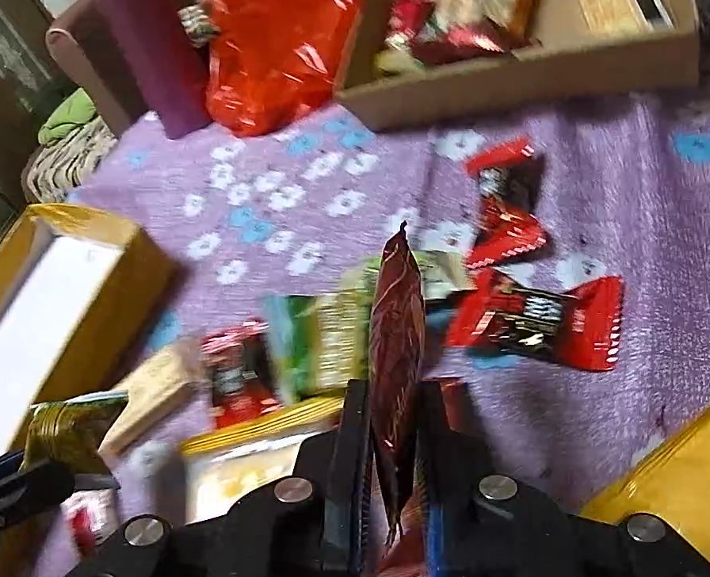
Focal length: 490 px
Depth estimate for point [415, 142], please.
Answer:
27.1 centimeters
Compute the norm of the vector from point [415, 142] to point [682, 376].
Answer:
19.2 centimeters
how far apart point [702, 26] and point [217, 377]
Answer:
34.6 centimeters
Which would the camera see as farther away: point [243, 77] or point [702, 26]?
Answer:
Point [243, 77]
Depth of point [682, 376] from the viewer?
Answer:
13.9 centimeters
Quick one: depth of point [375, 437]?
Answer:
10.1 centimeters
What depth does the camera see point [593, 130] at?
Answer:
21.9 centimeters
From where this photo was taken, how far away is point [217, 377]?
Answer:
21.9 centimeters
